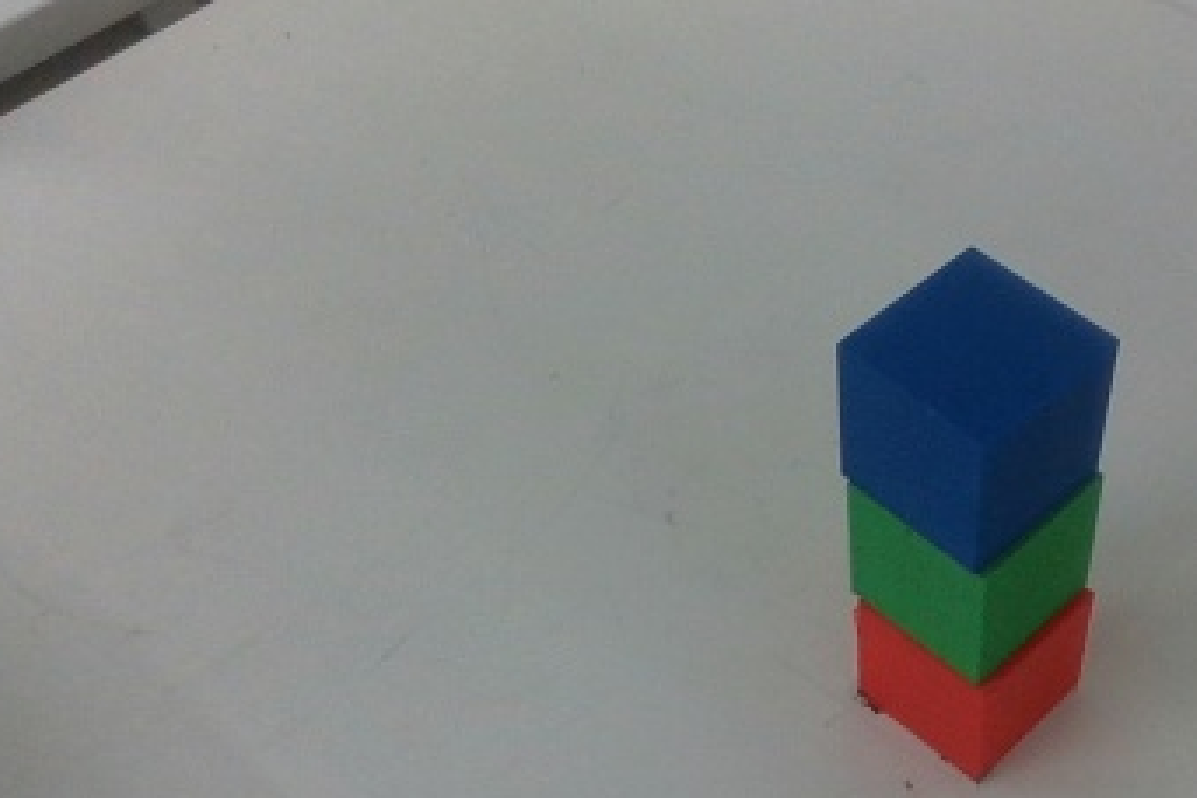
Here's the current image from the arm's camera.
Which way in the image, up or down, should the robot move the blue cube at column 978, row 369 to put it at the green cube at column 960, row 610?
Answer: down
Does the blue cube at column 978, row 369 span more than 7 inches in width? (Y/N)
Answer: N
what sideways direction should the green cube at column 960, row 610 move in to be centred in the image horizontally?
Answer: left
